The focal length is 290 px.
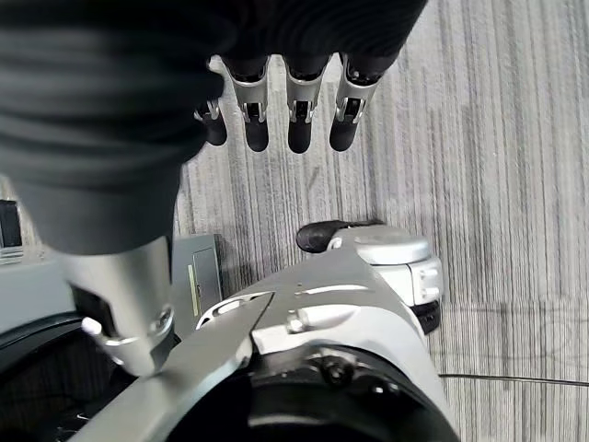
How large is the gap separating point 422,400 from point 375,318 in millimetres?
36

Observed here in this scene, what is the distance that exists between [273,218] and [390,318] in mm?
503

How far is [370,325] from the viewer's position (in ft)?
0.383

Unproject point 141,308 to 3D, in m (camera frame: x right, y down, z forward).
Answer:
(-0.034, 0.018, 0.071)

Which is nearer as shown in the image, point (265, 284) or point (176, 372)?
point (176, 372)

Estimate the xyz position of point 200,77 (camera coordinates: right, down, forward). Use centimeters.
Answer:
(-1.6, -3.1, 5.8)

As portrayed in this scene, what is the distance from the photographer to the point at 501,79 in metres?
0.538

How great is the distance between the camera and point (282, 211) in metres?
0.613

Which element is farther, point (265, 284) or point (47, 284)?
point (47, 284)

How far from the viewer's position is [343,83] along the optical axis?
5.37 inches

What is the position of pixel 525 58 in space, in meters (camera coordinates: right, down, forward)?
(0.448, -0.321, 0.528)

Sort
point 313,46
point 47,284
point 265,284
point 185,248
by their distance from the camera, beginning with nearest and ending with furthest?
point 313,46, point 265,284, point 47,284, point 185,248

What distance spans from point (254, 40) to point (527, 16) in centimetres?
73.4

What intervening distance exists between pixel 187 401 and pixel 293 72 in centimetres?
14.2

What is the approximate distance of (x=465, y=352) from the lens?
0.596 meters

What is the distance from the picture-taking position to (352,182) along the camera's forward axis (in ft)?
1.936

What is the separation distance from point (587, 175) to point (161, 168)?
0.759 metres

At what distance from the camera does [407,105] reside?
570mm

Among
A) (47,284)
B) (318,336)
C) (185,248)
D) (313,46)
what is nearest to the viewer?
(313,46)

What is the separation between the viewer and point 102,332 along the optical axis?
71mm

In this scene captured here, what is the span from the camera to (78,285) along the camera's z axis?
0.207ft

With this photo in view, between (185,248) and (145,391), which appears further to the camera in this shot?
(185,248)

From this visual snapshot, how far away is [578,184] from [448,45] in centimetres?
35.5
